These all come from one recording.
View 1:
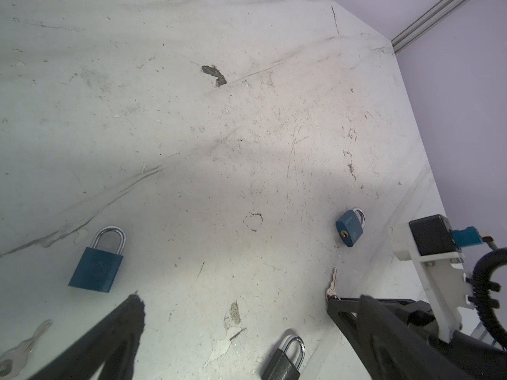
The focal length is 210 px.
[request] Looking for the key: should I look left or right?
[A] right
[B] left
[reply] [B] left
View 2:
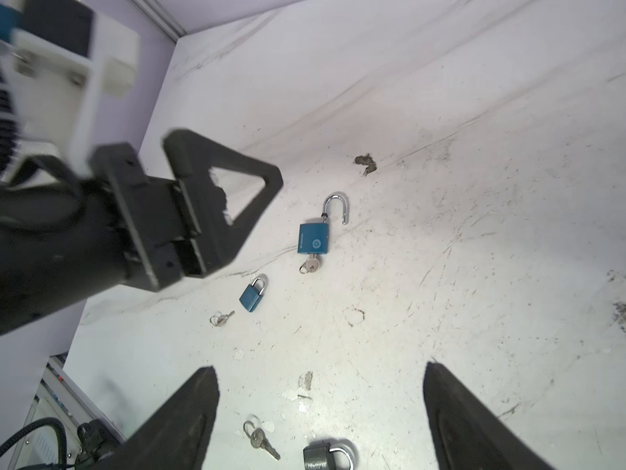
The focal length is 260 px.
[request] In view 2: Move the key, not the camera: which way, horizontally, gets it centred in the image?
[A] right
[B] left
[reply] [A] right
